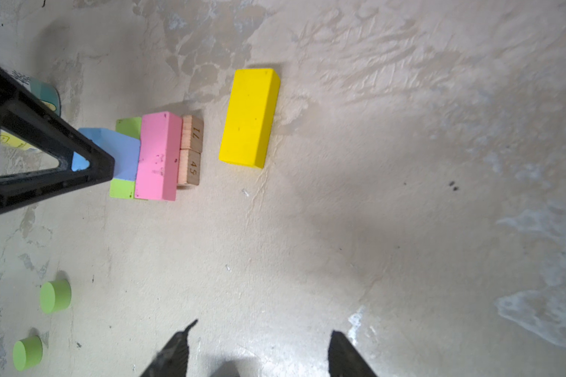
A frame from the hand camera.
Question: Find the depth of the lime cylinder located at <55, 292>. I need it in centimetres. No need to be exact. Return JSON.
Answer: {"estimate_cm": 26}

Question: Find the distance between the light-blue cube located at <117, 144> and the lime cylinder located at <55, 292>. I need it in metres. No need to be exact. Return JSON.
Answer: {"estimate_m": 0.18}

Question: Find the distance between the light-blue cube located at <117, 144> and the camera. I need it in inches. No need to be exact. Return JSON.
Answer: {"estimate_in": 7}

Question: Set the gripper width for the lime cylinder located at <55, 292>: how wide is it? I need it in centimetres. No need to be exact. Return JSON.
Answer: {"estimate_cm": 3}

